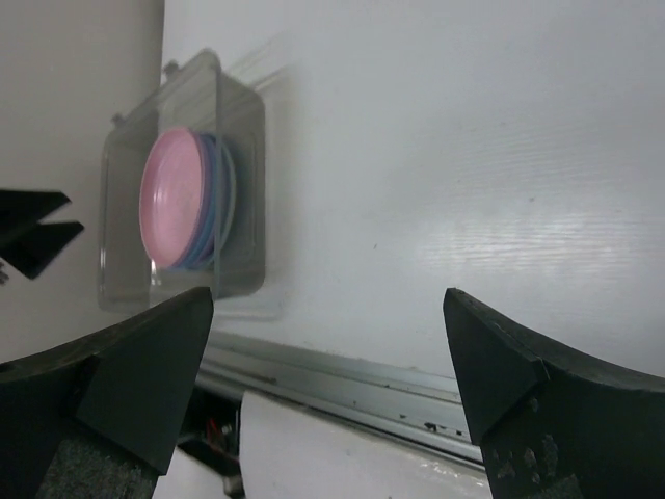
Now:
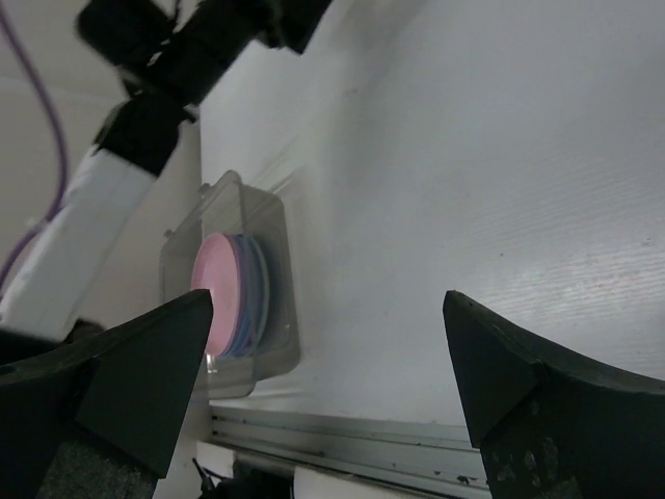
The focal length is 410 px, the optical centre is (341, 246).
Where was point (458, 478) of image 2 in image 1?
[426, 425]
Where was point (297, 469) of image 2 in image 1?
[246, 394]
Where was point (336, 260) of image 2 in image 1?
[321, 179]
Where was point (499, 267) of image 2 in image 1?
[523, 215]
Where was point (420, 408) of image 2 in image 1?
[398, 351]
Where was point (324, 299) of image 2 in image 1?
[301, 222]
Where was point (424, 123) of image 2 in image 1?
[462, 31]
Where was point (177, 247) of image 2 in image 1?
[126, 138]
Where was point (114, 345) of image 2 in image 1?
on the gripper
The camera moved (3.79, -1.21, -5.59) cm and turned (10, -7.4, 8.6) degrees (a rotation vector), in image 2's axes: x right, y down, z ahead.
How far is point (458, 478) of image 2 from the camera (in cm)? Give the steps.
Same point in image 1: (426, 425)
Lens distortion: small
Corrected for the turn = (426, 425) rotated by (-10, 7.4, -8.6) degrees = (531, 507)
Shift in x = 531 - 458 = 73 px
Pixels from centre = 531 - 341 = 190 px
Depth = (focal length × move right - pixels from centre × move ahead) / shift = (410 × 3.79 - 190 × (-5.59)) / 73 = (1553.9 - (-1062.1)) / 73 = 2616 / 73 = 35.8 cm
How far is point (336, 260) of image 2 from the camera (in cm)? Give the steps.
Same point in image 1: (321, 179)
Lens distortion: small
Corrected for the turn = (321, 179) rotated by (-10, 7.4, -8.6) degrees = (370, 251)
Shift in x = 370 - 336 = 34 px
Pixels from centre = 370 - 341 = 29 px
Depth = (focal length × move right - pixels from centre × move ahead) / shift = (410 × 3.79 - 29 × (-5.59)) / 34 = (1553.9 - (-162.11)) / 34 = 1716.01 / 34 = 50.5 cm
